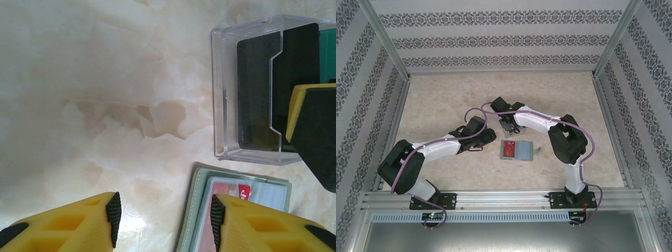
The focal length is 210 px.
gap fingertips the card holder seen at x=192, y=210 - 3 inches
